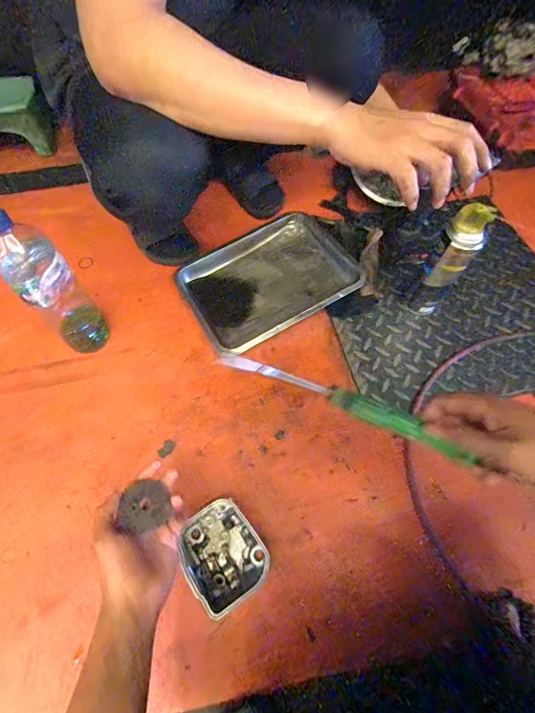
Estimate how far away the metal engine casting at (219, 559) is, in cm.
51.1
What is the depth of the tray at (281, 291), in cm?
75.8
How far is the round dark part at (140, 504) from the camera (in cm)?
42.4
